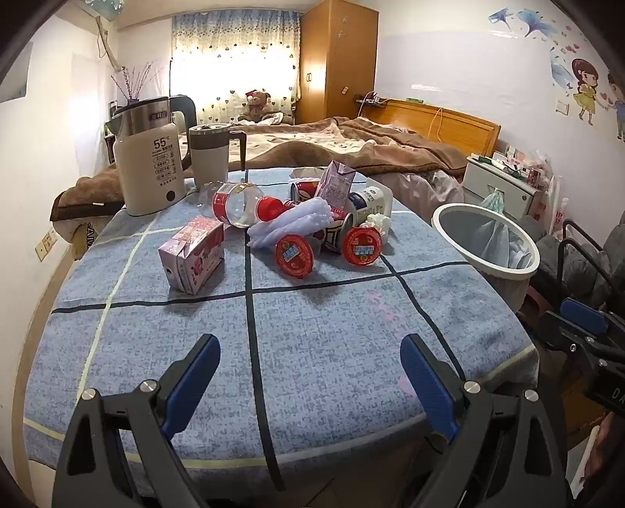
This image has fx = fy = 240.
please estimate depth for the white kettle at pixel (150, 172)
341 mm

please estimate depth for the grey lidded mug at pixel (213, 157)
418 mm

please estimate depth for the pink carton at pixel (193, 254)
209 mm

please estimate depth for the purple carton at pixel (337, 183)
301 mm

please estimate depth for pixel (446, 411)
61 mm

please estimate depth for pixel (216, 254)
257 mm

